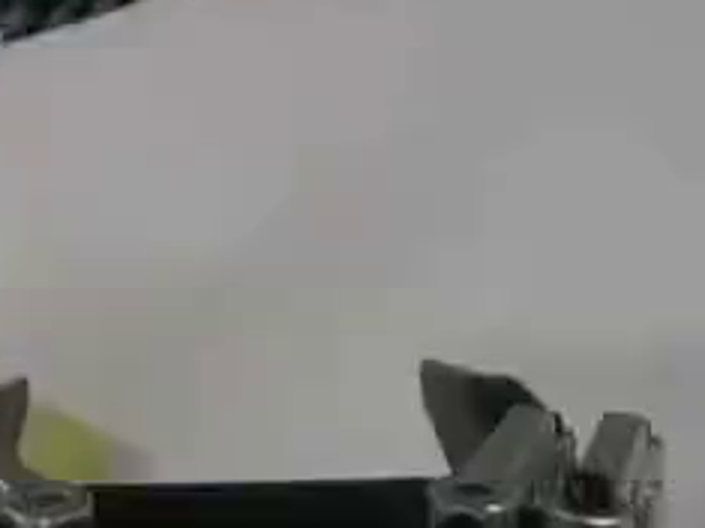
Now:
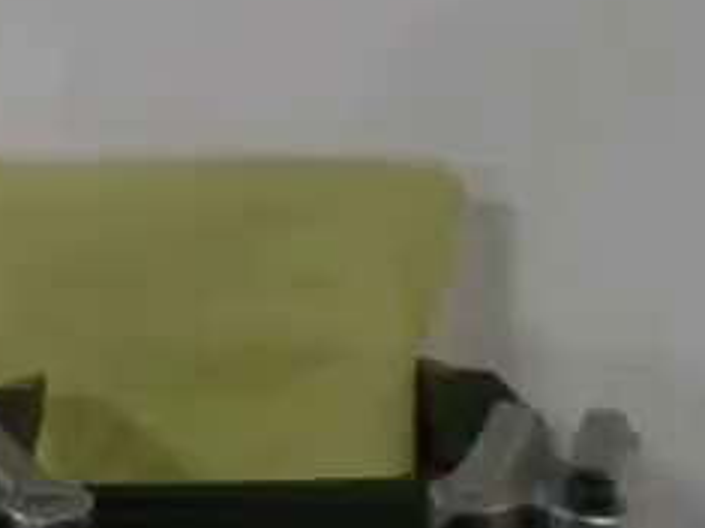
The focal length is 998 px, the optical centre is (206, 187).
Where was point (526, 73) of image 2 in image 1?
[252, 236]
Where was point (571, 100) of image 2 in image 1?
[277, 256]
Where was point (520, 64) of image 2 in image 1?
[250, 229]
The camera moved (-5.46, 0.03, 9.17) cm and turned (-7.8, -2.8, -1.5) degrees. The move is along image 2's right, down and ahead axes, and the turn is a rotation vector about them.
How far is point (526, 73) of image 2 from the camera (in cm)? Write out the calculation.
In image 1: (252, 236)
Lens distortion: small
With the camera's turn undone = (252, 236) rotated by (7.8, 2.8, 1.5) degrees = (302, 102)
Parallax in x = 302 - 526 = -224 px
Pixels from centre = 302 - 206 = 96 px
Depth = (focal length * move right - pixels from centre * move ahead) / parallax = (998 * (-5.46) - 96 * 9.17) / (-224) = (-5449.08 - 880.32) / (-224) = -6329.4 / (-224) = 28.3 cm
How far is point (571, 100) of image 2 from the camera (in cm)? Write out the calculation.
In image 1: (277, 256)
Lens distortion: small
With the camera's turn undone = (277, 256) rotated by (7.8, 2.8, 1.5) degrees = (326, 122)
Parallax in x = 326 - 571 = -245 px
Pixels from centre = 326 - 206 = 120 px
Depth = (focal length * move right - pixels from centre * move ahead) / parallax = (998 * (-5.46) - 120 * 9.17) / (-245) = (-5449.08 - 1100.4) / (-245) = -6549.48 / (-245) = 26.7 cm
